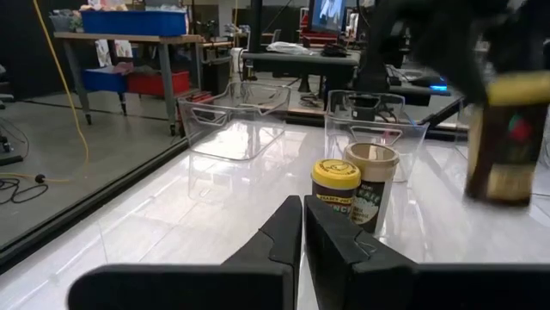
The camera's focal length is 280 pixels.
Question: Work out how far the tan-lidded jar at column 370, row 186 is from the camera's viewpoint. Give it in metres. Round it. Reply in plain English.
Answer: Estimated at 0.31 metres.

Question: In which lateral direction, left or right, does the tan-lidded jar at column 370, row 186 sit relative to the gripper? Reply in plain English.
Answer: From what I can see, right.

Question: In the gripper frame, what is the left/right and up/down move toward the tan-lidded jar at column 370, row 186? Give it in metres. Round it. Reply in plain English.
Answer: Move 0.09 metres right and 0.08 metres down.

